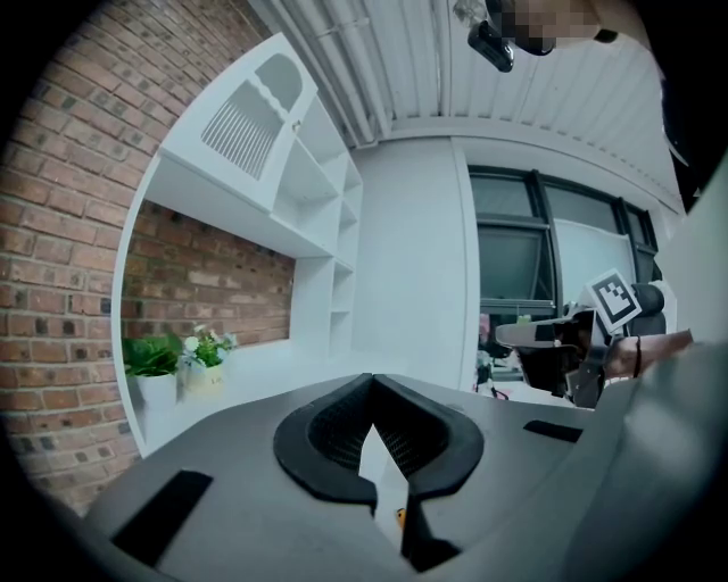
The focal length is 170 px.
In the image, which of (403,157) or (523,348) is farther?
(403,157)

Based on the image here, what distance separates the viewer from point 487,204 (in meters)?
1.465

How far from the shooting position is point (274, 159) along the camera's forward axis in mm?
373

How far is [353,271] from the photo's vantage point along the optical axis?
1.050m

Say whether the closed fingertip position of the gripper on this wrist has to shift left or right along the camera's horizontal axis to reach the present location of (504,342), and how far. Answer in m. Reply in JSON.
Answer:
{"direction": "right", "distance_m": 0.165}

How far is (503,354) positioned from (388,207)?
1.717m

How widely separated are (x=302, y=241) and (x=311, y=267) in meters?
0.221

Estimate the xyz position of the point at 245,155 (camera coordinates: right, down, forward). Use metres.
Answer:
(-0.298, -0.327, 0.299)

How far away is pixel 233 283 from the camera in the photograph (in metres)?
0.591

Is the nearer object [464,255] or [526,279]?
[464,255]

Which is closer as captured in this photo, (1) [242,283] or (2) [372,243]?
(1) [242,283]

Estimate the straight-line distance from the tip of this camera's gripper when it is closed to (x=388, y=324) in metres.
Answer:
1.174

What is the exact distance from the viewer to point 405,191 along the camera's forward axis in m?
1.341

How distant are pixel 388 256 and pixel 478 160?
5.032 feet

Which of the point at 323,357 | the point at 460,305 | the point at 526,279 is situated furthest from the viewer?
the point at 526,279

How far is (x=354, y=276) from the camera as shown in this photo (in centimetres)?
105.2

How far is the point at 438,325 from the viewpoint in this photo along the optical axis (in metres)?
1.176

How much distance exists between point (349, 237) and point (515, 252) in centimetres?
158.1

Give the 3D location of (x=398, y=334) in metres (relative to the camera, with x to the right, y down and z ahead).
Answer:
(0.222, 0.329, 1.233)

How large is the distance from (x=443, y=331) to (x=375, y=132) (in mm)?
1785

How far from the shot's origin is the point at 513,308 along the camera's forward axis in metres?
1.260

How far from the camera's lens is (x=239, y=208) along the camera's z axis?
36.1 cm

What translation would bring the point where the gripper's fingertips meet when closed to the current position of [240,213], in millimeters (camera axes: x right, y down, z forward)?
(-356, -263, 274)

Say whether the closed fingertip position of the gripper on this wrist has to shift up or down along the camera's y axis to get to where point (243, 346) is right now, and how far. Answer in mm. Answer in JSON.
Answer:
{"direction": "down", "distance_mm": 191}

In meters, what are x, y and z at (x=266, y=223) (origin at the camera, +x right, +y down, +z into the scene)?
(-0.304, -0.200, 0.453)

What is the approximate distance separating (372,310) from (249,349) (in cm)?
87.1

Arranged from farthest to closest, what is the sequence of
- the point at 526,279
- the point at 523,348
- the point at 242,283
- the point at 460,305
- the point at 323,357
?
the point at 526,279, the point at 460,305, the point at 323,357, the point at 242,283, the point at 523,348
